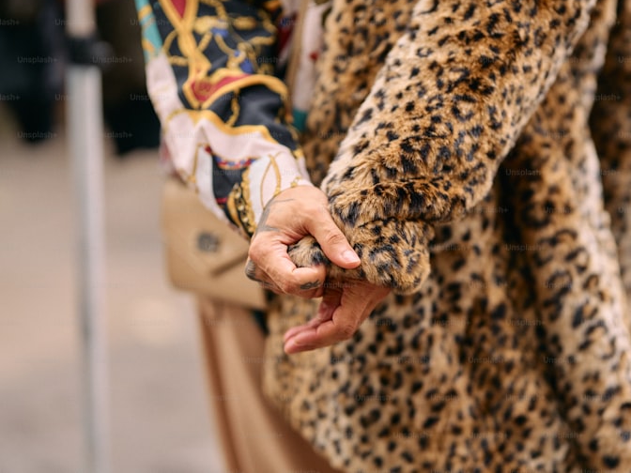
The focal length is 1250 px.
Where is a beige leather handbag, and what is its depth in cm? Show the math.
Location: (205, 250)
Edges: (163, 189), (255, 309)
Span in the image = sqrt((255 - 163)^2 + (309 - 189)^2) = 151 px
True span ≈ 14.5 cm
Distance = focal length * true span / span in the image = 1250 * 14.5 / 151 = 120.0 cm
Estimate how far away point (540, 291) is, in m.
1.069
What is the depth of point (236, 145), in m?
1.019
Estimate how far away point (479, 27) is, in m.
0.967
